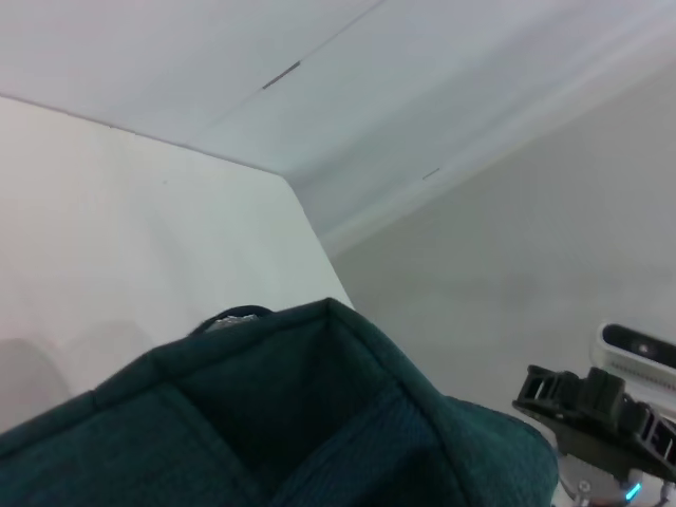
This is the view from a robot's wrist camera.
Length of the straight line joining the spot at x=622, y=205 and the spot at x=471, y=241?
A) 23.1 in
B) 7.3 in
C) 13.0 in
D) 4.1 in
C)
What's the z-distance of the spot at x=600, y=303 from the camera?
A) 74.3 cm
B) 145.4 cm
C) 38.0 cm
B)
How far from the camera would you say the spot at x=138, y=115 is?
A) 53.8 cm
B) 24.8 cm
A)
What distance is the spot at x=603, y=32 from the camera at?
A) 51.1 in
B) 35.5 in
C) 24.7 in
B)
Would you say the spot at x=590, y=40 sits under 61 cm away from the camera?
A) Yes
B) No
B)
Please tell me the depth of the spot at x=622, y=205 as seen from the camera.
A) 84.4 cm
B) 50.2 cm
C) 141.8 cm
C)
